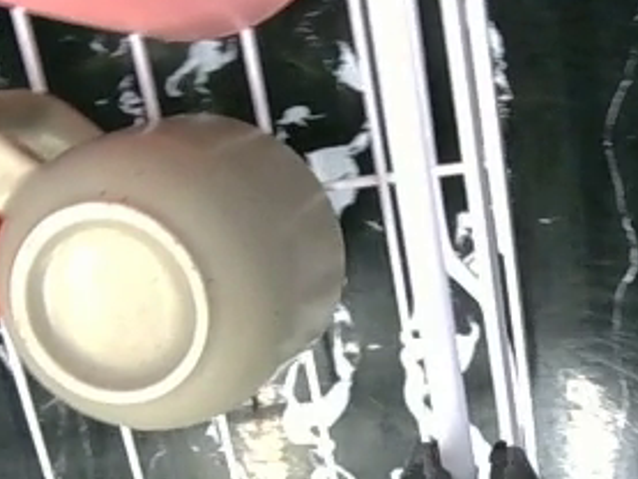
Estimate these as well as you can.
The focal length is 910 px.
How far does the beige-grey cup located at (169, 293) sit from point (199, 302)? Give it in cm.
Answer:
About 0.6 centimetres, straight-line.
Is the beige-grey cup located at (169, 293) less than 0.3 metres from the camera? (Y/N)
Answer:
Y
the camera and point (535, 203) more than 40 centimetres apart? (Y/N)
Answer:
N
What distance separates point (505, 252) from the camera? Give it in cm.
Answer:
Its depth is about 25.9 centimetres.
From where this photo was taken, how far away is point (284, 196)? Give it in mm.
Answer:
Maybe 200 millimetres.
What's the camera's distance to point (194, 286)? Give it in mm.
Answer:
180 millimetres.
